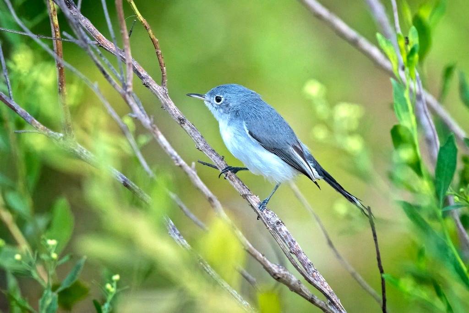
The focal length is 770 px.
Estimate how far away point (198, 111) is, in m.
0.456
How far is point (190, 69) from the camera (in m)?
0.447
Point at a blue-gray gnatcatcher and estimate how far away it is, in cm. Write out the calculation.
Pixel: (263, 139)
Edge pixels: (188, 94), (364, 212)
Apparent size = sqrt((364 - 188)^2 + (212 - 94)^2) = 212 px
Physical size ≈ 10.5 cm
Depth = focal length * physical size / apparent size = 770 * 10.5 / 212 = 38.1 cm
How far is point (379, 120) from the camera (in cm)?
48.8
